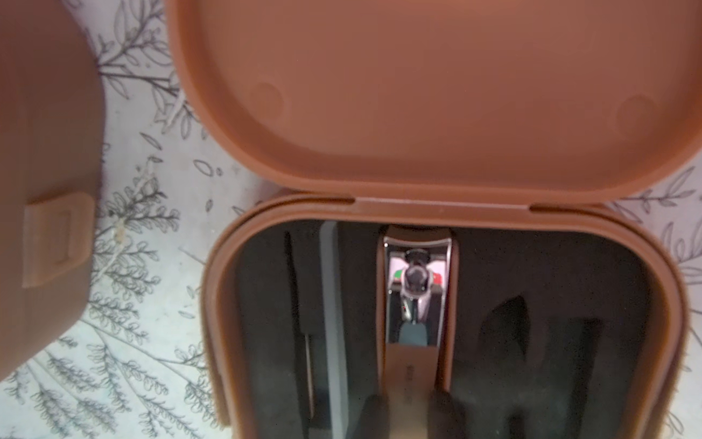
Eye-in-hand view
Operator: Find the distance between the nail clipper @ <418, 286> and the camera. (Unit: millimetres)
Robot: 82 millimeters
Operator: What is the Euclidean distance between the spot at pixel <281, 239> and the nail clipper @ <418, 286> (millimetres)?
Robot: 33 millimeters
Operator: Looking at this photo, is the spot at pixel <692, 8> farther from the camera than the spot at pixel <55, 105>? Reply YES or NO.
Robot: NO
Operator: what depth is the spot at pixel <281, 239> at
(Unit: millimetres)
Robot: 86 millimeters
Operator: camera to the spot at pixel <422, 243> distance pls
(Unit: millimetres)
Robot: 79 millimeters
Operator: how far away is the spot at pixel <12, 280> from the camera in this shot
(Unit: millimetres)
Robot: 95 millimeters
